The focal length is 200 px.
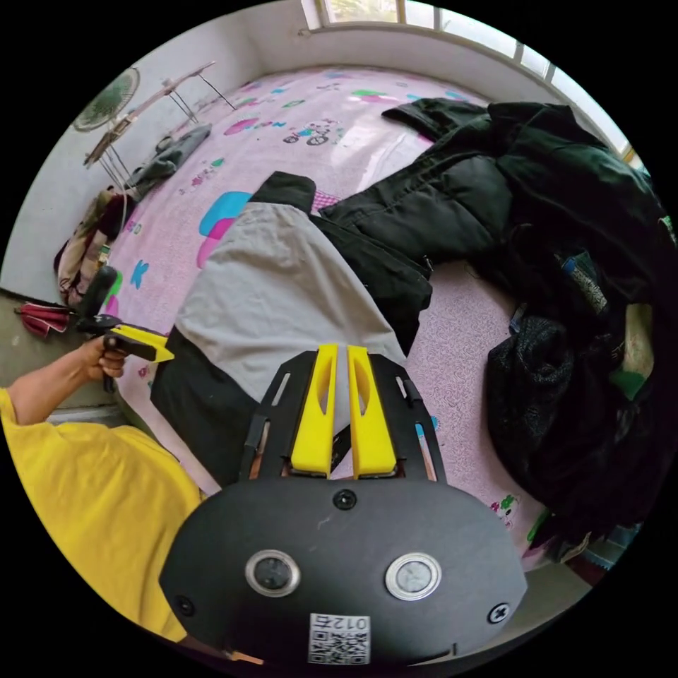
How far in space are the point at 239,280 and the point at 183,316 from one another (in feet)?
0.301

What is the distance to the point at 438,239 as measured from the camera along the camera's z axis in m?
0.195

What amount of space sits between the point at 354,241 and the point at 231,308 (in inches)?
5.99

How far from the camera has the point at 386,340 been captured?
17.6 cm

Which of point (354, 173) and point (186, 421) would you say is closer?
point (186, 421)

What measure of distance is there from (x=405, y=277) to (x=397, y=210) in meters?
0.128

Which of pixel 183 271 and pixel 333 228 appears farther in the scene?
pixel 183 271

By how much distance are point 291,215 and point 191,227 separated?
0.279 meters

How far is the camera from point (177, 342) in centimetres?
21.4

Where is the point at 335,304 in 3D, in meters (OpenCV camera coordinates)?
(-0.004, -0.040, 0.183)

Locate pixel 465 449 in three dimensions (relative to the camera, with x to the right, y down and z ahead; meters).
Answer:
(0.168, 0.138, 0.212)

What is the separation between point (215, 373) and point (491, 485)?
0.410 meters

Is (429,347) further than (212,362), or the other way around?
(429,347)

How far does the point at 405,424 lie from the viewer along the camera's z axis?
0.234ft

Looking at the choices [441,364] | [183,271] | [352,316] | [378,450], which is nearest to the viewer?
[378,450]

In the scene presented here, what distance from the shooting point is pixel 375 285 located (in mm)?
186

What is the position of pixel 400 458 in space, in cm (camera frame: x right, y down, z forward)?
(2.1, 3.8, 6.0)

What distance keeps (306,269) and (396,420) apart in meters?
0.163

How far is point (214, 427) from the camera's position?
0.187 meters

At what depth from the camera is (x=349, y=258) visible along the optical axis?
0.195m

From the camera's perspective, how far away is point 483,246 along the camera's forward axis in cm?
18.9

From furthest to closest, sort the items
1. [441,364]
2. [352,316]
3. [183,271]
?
[183,271]
[441,364]
[352,316]

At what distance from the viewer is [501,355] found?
193 millimetres
